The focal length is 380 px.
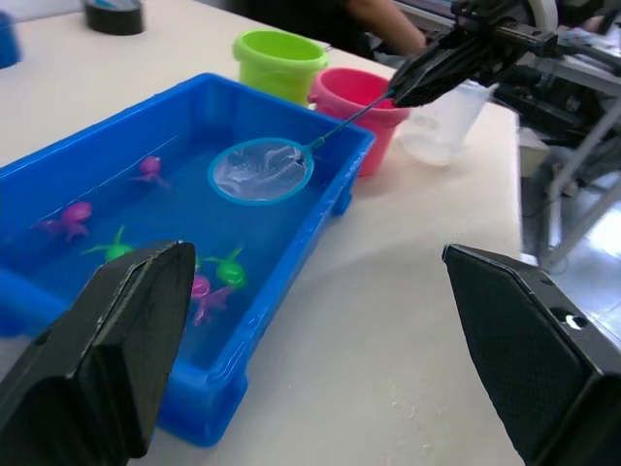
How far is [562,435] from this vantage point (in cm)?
6.2

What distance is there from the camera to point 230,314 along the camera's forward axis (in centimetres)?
24.4

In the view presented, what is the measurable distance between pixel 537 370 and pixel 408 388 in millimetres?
189

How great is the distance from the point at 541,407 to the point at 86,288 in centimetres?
8.3

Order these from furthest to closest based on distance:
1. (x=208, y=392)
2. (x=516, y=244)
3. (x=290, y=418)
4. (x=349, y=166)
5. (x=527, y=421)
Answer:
(x=516, y=244), (x=349, y=166), (x=290, y=418), (x=208, y=392), (x=527, y=421)

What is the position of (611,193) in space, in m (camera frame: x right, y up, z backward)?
(0.931, 0.132, -1.130)

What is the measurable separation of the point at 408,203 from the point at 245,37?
0.266 meters

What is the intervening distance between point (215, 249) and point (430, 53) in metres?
0.206

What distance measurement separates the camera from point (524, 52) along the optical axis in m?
0.242

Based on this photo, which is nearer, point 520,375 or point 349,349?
point 520,375

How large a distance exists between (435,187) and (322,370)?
27.2cm

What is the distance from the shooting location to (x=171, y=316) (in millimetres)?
81

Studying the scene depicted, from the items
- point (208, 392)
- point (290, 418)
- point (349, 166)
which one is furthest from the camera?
point (349, 166)

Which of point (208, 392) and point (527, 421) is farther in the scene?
point (208, 392)

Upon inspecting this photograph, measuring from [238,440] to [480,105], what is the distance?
384 millimetres

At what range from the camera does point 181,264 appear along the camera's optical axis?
0.092 m

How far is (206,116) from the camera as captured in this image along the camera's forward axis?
0.385m

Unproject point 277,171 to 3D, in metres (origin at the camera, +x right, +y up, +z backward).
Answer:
(-0.021, 0.050, -0.292)

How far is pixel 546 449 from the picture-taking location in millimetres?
65

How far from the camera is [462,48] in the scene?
9.96 inches

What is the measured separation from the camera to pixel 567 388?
61 millimetres

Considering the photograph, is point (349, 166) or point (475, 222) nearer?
point (349, 166)

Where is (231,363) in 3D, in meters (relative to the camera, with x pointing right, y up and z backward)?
(-0.032, -0.056, -0.168)
